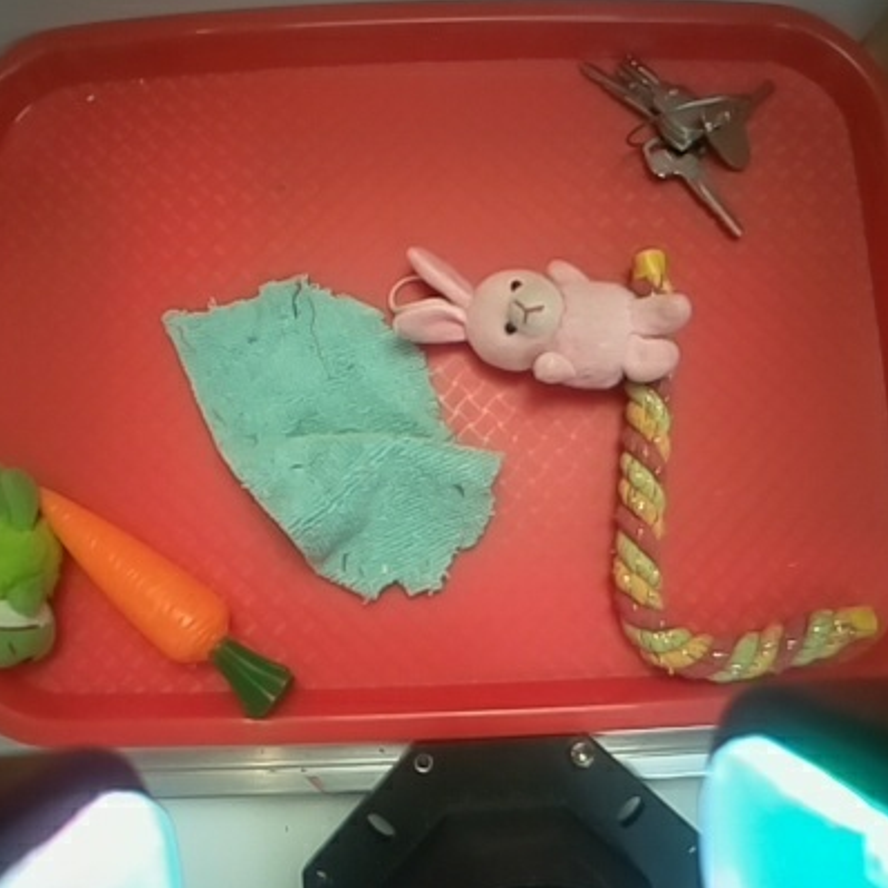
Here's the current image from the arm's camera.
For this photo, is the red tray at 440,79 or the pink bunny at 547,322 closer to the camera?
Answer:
the pink bunny
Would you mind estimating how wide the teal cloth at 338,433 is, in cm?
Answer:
8.7 centimetres
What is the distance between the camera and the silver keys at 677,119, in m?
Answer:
0.305 metres
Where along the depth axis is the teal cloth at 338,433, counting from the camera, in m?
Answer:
0.290 metres
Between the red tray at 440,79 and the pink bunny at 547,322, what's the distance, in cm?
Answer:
13.7 centimetres
